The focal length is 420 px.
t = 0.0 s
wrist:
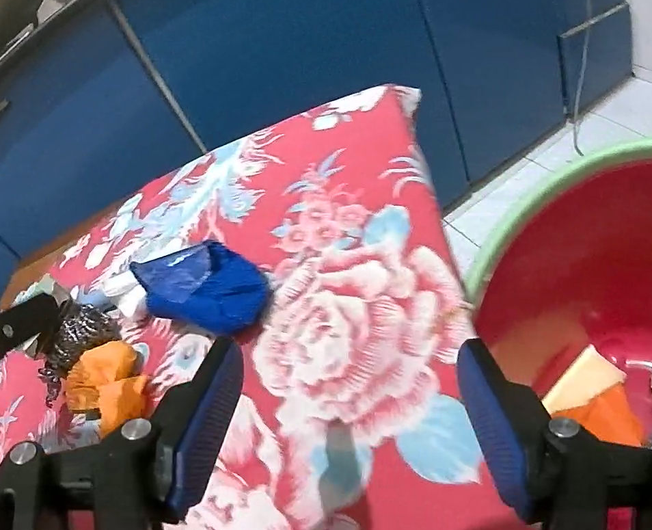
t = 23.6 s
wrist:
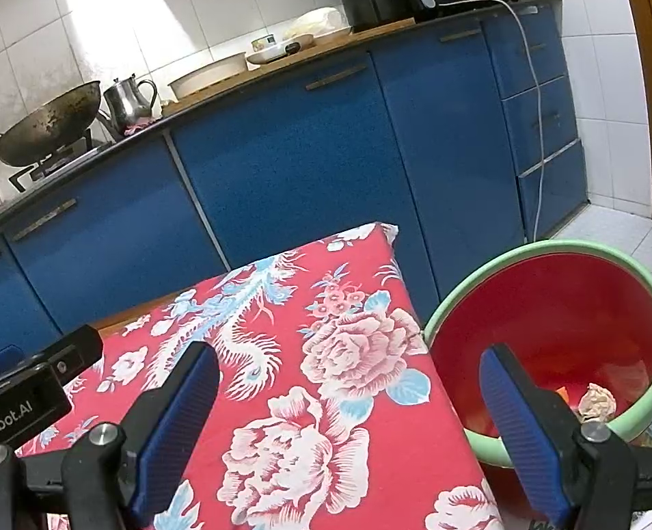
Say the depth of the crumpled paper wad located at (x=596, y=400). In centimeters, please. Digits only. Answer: 43.2
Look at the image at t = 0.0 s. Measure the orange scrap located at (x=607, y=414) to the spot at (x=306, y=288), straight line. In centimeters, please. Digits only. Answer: 30.5
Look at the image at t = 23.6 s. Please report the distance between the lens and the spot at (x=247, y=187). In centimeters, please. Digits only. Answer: 81.5
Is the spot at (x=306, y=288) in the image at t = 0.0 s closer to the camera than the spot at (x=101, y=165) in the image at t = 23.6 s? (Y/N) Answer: Y
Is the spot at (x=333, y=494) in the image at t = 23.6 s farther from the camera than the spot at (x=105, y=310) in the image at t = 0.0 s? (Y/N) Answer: N
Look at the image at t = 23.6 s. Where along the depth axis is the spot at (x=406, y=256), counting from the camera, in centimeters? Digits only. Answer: 104.2
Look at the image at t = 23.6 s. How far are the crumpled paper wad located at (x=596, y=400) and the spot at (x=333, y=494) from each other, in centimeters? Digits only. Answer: 38.4
